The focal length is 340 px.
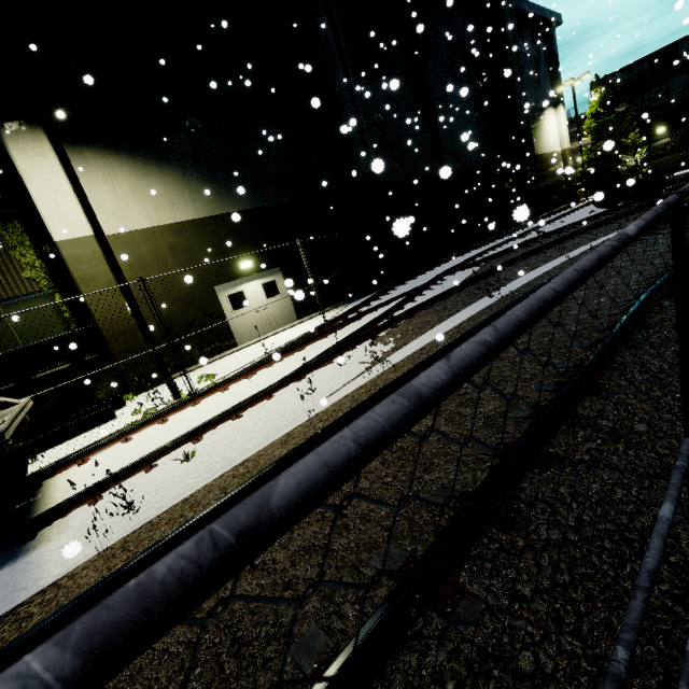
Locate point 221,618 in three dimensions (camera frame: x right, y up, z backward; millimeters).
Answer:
(-882, -1960, -2465)

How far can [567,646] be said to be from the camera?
176cm

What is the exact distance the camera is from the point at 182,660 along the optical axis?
2262 millimetres

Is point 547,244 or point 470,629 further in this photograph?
point 547,244

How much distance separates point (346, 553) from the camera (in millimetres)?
2662

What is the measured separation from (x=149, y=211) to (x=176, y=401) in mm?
7098

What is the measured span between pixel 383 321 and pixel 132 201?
9387 millimetres

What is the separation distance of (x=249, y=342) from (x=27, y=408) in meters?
8.50

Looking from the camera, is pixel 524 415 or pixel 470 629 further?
pixel 524 415

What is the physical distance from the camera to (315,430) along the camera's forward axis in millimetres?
4738

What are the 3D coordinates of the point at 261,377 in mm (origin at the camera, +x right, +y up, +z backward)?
(-1958, -771, -8086)

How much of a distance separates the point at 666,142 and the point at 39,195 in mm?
44135

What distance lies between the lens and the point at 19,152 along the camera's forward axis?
31.0ft

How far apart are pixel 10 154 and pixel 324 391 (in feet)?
36.4

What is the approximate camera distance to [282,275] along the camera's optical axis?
49.2 feet

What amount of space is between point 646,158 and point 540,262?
3229 cm

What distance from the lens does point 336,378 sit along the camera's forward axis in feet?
21.6

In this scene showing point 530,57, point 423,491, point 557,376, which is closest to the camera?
point 423,491

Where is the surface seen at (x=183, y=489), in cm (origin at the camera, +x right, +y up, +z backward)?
(-208, -187, -446)

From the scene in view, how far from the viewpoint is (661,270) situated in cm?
661

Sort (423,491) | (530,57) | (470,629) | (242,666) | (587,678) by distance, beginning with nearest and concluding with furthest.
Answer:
(587,678)
(470,629)
(242,666)
(423,491)
(530,57)

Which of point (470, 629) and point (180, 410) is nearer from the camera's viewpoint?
point (470, 629)

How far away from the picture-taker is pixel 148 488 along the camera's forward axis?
460cm
